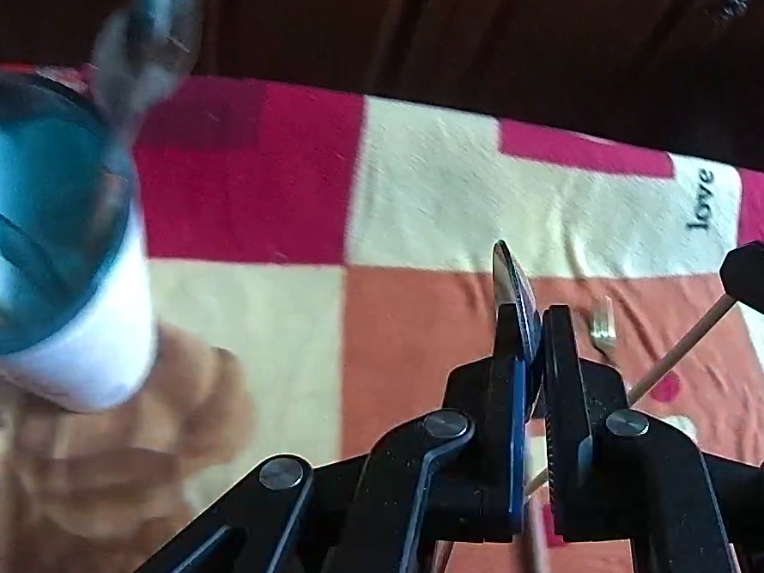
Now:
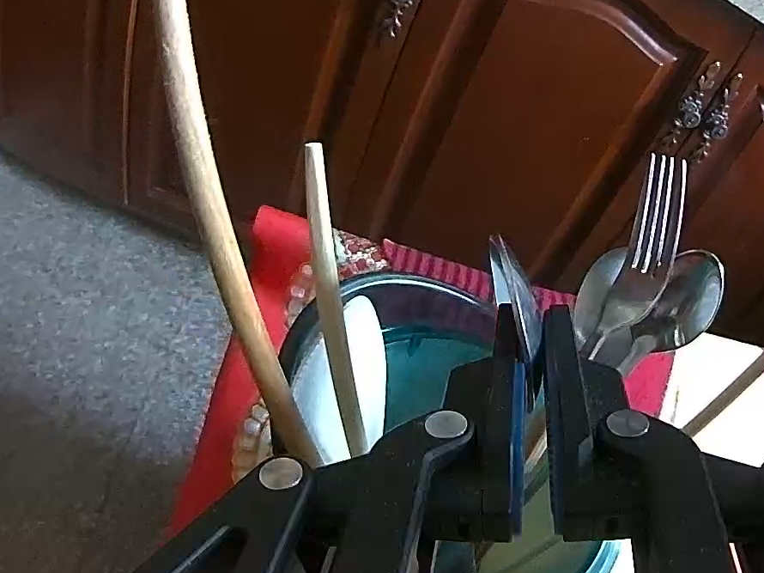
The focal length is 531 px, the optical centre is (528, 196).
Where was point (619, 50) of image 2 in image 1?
out of view
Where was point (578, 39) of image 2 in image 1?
out of view
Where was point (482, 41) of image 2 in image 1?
out of view
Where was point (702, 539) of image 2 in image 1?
on the gripper
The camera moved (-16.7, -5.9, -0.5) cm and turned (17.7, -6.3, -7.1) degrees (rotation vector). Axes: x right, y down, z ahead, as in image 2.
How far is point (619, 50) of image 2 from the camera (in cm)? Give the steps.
Match in image 1: out of view, so can't triangulate
Depth ≈ 64.1 cm
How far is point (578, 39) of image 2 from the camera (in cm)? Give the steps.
Match in image 1: out of view, so can't triangulate
Depth ≈ 63.2 cm
